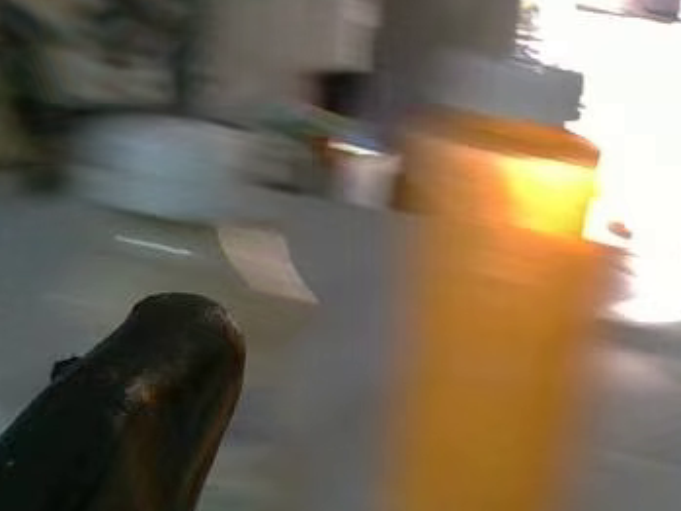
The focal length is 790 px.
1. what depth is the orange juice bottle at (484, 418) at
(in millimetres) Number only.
183
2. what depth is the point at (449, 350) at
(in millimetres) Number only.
183
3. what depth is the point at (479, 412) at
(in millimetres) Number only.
184
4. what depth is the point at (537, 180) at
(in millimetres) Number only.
170
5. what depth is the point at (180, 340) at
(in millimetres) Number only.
86
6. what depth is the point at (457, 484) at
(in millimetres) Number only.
190
